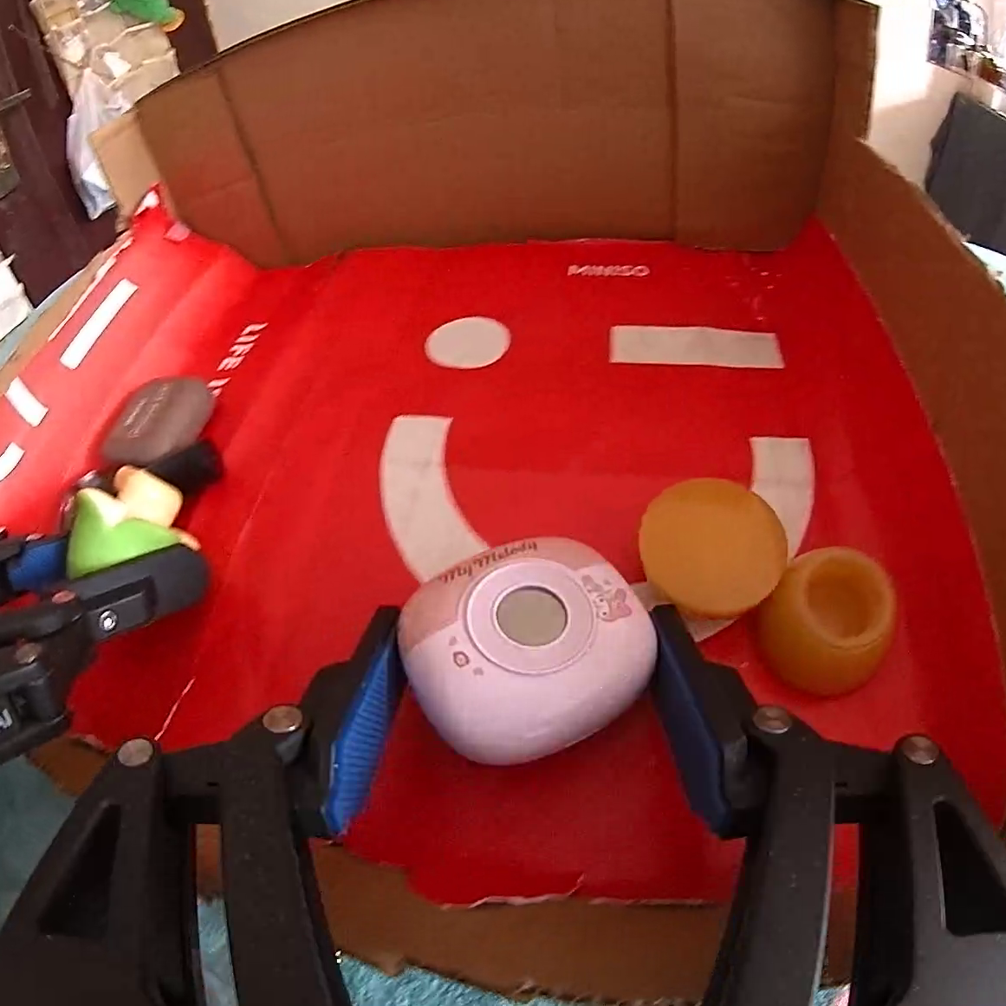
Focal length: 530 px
**Question:** need width of the pink camera-shaped case at (525, 645)
**Answer:** About 4.7 centimeters.

**Question:** Tell me the distance between the camera and the box at (651, 102).
**Answer:** 17.4 centimeters or so.

